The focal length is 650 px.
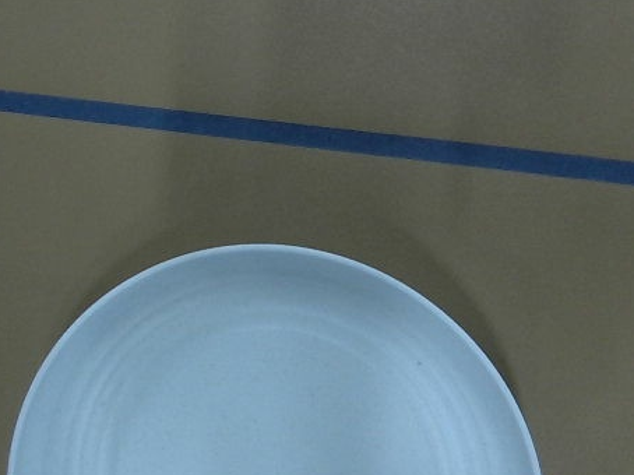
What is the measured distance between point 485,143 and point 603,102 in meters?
0.052

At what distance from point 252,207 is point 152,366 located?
86 millimetres

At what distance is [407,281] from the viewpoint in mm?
294

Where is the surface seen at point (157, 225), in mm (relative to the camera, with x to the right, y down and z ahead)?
(-75, -6, 298)

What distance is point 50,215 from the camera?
0.299 metres

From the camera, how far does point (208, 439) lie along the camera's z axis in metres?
0.296

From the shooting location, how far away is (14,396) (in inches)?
11.98

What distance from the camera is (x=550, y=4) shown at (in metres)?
0.284

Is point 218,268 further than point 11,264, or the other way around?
point 11,264

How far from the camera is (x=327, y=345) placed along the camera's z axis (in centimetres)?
29.0

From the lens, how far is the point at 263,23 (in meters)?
0.291

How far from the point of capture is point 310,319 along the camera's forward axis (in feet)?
0.946

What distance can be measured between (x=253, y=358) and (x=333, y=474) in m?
0.064

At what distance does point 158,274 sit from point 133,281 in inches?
0.44

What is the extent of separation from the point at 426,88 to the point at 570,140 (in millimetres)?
65

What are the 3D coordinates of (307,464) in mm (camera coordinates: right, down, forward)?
(-4, 104, 294)

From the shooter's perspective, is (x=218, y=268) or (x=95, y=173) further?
(x=95, y=173)

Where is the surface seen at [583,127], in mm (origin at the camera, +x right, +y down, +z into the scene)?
(114, -47, 285)

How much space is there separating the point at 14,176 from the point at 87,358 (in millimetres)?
94

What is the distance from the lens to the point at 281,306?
0.943 ft
